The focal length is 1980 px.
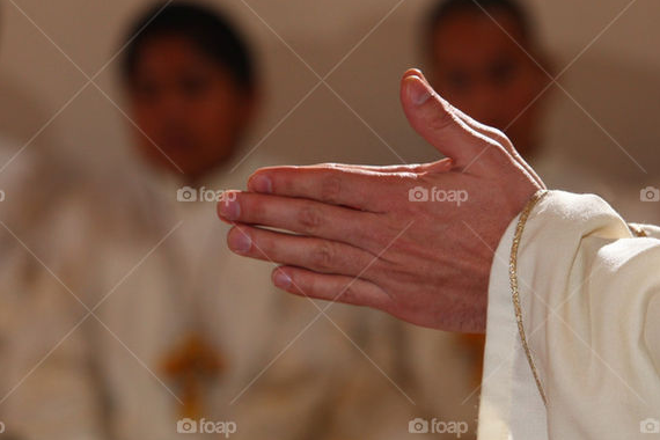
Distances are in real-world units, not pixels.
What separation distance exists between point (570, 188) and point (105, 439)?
4.50 ft

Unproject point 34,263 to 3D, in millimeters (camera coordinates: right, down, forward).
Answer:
(-640, 94, 4313)

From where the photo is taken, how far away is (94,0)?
4.68 m

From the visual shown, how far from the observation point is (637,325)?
1347 mm

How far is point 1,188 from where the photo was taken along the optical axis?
14.4 ft

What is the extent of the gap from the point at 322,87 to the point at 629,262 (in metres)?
3.44

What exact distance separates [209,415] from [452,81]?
984 millimetres

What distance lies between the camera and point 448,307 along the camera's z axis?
5.31ft

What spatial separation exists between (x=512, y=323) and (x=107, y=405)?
8.80 feet

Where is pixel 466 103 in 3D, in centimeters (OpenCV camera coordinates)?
(31, -27, 456)

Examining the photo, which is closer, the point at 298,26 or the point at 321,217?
the point at 321,217

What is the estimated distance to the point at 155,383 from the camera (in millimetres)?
4223

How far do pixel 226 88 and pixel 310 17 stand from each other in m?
0.41

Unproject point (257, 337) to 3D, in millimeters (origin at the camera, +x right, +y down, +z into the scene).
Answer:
(-158, 257, 4343)

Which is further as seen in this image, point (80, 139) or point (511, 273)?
point (80, 139)

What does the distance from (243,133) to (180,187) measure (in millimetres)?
190

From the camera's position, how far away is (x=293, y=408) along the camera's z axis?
436 centimetres

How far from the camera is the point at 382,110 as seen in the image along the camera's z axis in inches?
189

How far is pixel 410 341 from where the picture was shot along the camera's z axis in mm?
4449

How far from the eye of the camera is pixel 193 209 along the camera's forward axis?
4506mm
